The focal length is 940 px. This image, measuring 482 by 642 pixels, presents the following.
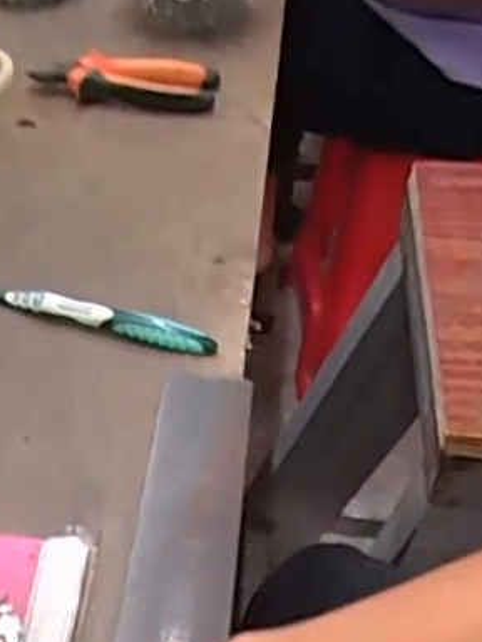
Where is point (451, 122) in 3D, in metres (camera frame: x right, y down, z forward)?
(0.267, -0.253, 1.247)

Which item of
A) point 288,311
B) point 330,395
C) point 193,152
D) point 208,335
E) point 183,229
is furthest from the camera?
point 288,311

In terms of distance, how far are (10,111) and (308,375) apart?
2.721ft

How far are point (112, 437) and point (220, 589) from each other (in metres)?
0.12

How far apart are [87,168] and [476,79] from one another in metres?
0.66

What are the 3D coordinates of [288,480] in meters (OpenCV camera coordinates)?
(0.051, 0.174, 1.019)

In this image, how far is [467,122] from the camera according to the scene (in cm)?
123.6

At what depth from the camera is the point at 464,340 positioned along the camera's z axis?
0.61 metres

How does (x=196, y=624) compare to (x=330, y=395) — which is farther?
(x=330, y=395)

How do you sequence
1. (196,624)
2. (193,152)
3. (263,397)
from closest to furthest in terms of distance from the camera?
(196,624)
(193,152)
(263,397)

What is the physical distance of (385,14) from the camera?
1158 mm

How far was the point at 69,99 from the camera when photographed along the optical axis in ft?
2.46

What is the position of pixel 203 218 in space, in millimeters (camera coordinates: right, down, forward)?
(-26, -69, 639)

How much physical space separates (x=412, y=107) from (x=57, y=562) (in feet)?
3.11

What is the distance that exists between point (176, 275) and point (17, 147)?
182 mm

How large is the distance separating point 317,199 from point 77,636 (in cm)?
123.7

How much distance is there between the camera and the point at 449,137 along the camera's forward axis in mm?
1276

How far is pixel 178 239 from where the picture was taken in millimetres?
622

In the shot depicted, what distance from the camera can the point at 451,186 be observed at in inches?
29.66

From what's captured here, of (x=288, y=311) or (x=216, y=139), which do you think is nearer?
(x=216, y=139)

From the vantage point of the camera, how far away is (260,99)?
0.77m

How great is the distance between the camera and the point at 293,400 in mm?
1536

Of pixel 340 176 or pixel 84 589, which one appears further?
pixel 340 176
